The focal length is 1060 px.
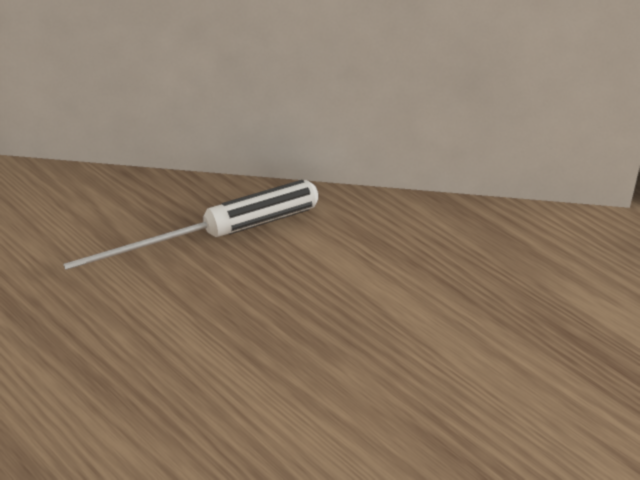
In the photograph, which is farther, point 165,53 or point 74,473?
point 165,53

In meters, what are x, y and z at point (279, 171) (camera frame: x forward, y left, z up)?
(0.557, 0.021, 0.036)

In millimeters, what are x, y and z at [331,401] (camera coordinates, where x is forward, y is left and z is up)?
(440, -5, -67)

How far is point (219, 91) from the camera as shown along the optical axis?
0.53m

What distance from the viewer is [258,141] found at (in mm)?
546

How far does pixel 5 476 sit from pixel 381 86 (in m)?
0.25

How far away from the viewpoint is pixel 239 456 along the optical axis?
1.370 ft

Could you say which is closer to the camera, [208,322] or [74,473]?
[74,473]

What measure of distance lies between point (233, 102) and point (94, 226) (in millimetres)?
93

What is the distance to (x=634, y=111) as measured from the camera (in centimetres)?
50.5

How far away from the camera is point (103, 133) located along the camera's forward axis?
0.56 m

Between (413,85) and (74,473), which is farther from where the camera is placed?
(413,85)

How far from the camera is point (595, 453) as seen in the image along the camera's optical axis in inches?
16.49

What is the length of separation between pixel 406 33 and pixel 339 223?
0.328 feet

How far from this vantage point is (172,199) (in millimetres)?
545

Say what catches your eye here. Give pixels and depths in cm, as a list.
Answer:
- screwdriver [234, 216]: 51.4 cm

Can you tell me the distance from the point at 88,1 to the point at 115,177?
3.80 inches

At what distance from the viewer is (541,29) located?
48.5cm
